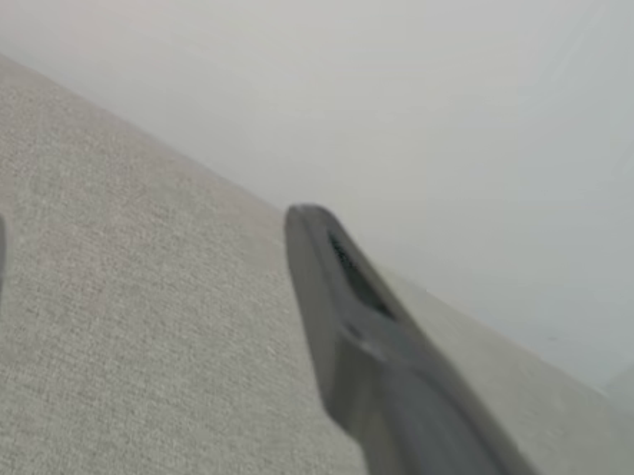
* **lens-to-point at (39, 316) distance:** 10.5 in
* **camera depth of the point at (431, 401):** 2.9 in
* **further back: the point at (3, 29) or the point at (12, 387):** the point at (3, 29)
* **closer one (the point at (410, 35), the point at (289, 391)):** the point at (289, 391)
* **lens-to-point at (271, 404) distance:** 12.3 in
